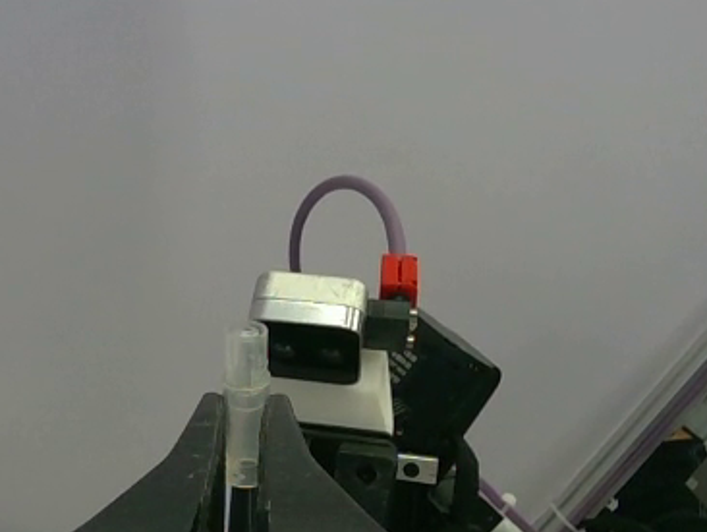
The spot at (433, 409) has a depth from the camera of 36 centimeters.
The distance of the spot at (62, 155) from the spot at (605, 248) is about 54 centimeters.
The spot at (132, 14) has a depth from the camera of 68 centimeters.
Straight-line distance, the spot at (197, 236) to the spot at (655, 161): 46 centimeters.
